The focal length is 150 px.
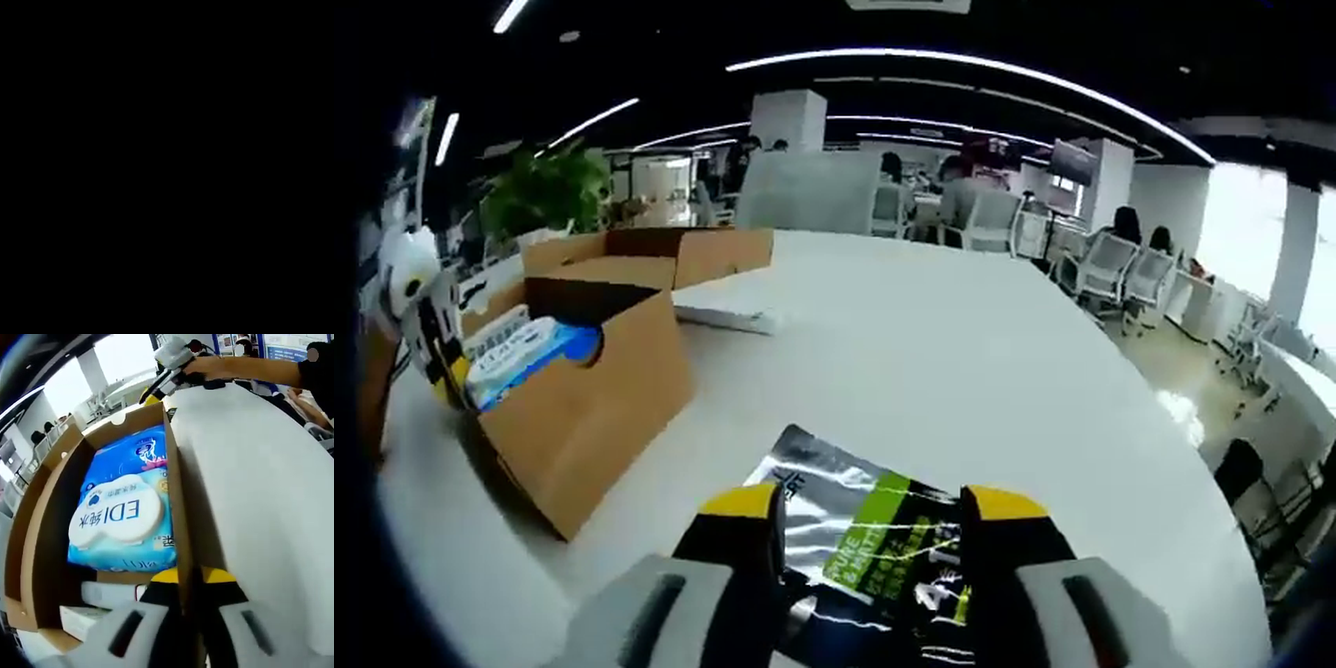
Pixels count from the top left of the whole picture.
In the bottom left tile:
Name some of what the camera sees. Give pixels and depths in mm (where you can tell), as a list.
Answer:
- white table (270,515): 137 mm
- cardboard box (41,542)

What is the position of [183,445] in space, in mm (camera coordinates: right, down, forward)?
(29, -101, 253)

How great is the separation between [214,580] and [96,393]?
476.3 cm

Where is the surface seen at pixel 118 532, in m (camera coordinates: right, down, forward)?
(-0.041, 0.025, 0.113)

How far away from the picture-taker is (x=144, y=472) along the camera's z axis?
15.4 centimetres

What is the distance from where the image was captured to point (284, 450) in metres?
0.179

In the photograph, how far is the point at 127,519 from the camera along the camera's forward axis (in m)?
0.117

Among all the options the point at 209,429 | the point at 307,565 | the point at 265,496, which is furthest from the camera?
the point at 209,429

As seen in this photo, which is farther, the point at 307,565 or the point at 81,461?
the point at 81,461

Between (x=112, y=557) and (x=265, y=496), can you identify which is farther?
(x=265, y=496)

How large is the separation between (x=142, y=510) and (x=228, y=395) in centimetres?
48.4

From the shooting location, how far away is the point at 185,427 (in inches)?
11.52

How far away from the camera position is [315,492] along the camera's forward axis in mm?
124

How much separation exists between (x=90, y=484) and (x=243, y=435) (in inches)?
10.49

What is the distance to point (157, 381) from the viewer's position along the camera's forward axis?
0.914 feet

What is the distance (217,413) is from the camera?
29.7 cm

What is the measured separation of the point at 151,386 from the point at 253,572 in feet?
1.392

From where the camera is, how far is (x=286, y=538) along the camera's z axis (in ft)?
0.382
